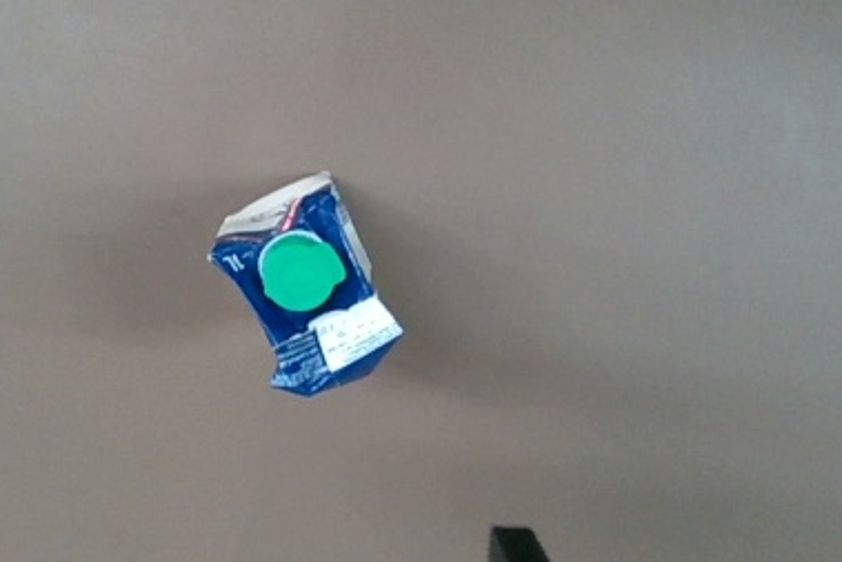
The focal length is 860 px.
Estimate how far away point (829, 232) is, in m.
0.554
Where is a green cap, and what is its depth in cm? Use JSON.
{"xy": [303, 269], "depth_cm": 36.7}
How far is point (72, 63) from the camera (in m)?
0.552
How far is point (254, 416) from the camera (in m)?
0.575
